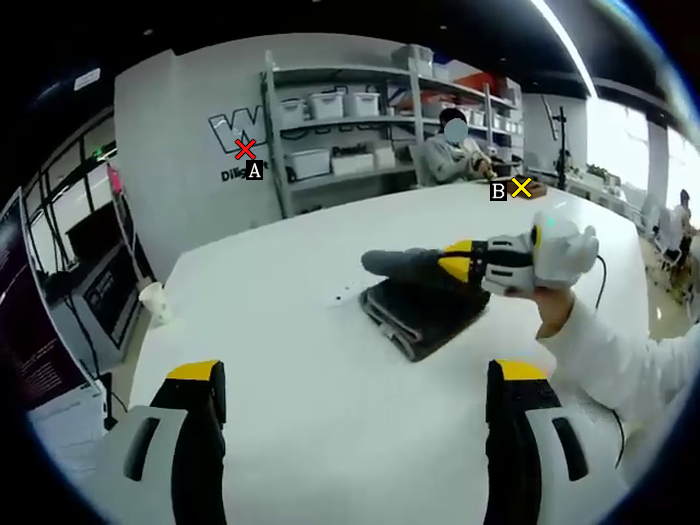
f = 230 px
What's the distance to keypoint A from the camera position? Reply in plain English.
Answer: Seen from the camera, keypoint A lies at a depth of 2.05 metres.
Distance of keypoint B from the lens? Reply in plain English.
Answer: From the viewpoint of this photo, keypoint B is 1.00 metres away.
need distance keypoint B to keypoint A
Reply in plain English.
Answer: A string stretched from keypoint B to keypoint A would measure 2.46 metres.
